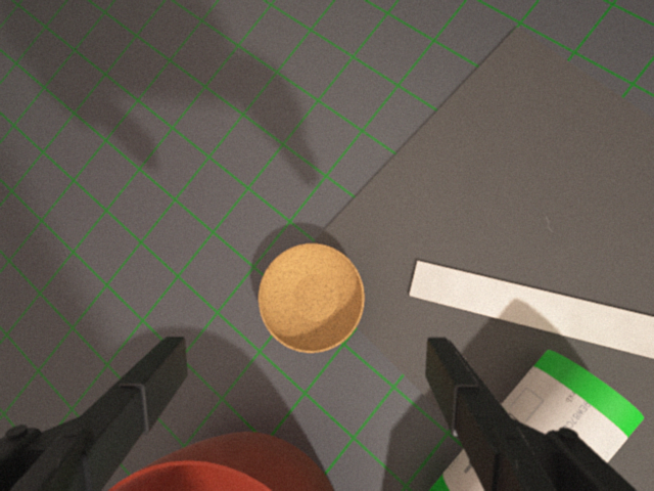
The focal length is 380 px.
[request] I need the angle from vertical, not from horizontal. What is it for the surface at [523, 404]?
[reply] about 26°
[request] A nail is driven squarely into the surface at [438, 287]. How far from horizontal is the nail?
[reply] about 90°
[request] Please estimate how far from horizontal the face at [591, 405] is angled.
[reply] about 12°
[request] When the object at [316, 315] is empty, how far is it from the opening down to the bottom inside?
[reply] about 0.02 metres
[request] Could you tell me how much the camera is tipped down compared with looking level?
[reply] about 77°
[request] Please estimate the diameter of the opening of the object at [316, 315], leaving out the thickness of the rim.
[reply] about 0.08 metres
